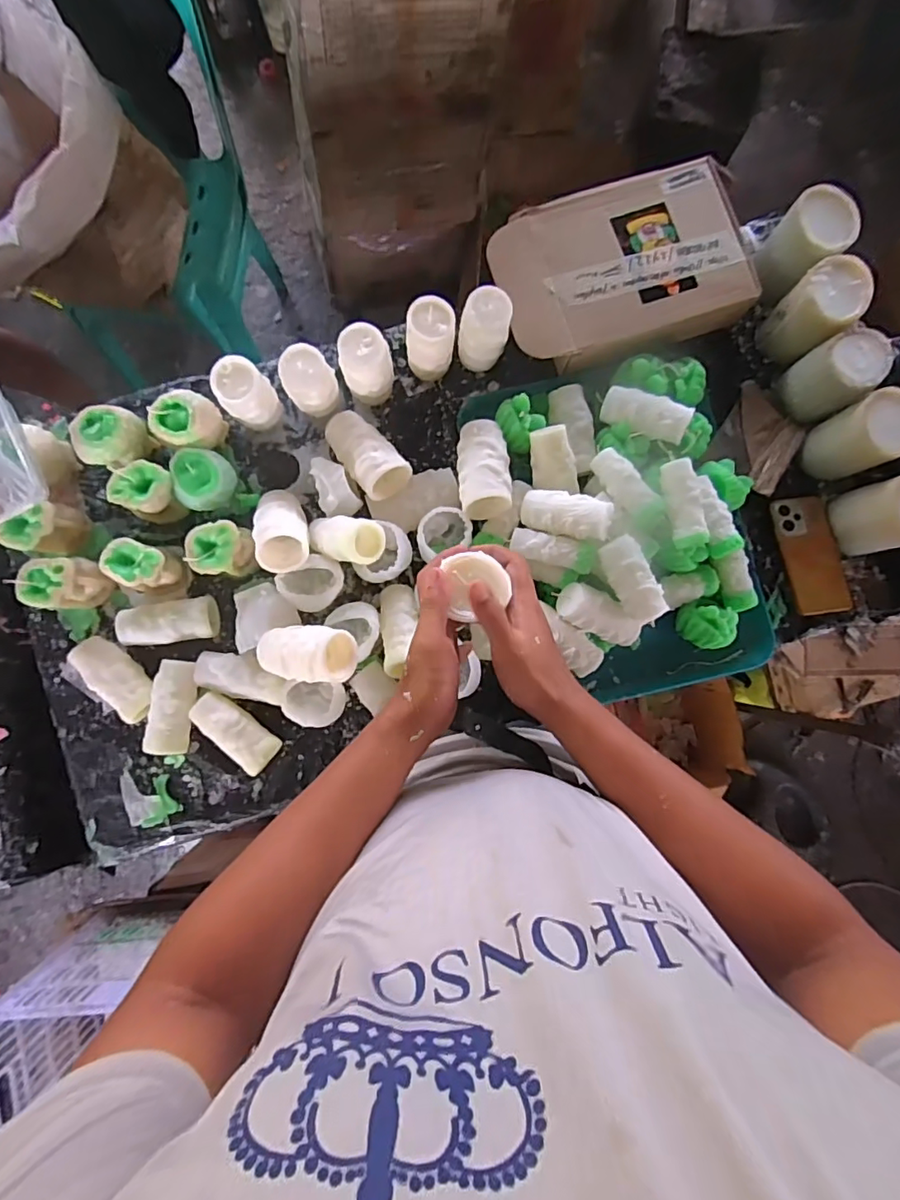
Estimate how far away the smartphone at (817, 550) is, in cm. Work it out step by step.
Edges: (795, 498), (827, 615)
True size across the line of sight ≈ 16.1 cm
Size in pixels = √((827 − 795)² + (615 − 498)²) = 121 px
Focal length ≈ 550 px
Depth = focal length × true size ÷ size in pixels = 550 × 16.1 ÷ 121 = 73.2 cm
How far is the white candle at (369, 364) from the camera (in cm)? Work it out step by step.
Edges: (353, 323), (380, 404)
True size across the line of sight ≈ 10.8 cm
Size in pixels = √((380 − 353)² + (404 − 323)²) = 85 px
Depth = focal length × true size ÷ size in pixels = 550 × 10.8 ÷ 85 = 69.9 cm
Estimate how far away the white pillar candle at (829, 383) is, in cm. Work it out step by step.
Edges: (783, 409), (891, 339)
True size across the line of sight ≈ 16.4 cm
Size in pixels = √((891 − 783)² + (409 − 339)²) = 129 px
Depth = focal length × true size ÷ size in pixels = 550 × 16.4 ÷ 129 = 69.9 cm
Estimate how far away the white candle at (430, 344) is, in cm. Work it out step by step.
Edges: (430, 295), (430, 382)
True size across the line of sight ≈ 11.0 cm
Size in pixels = 382 − 295 = 87 px
Depth = focal length × true size ÷ size in pixels = 550 × 11.0 ÷ 87 = 69.5 cm
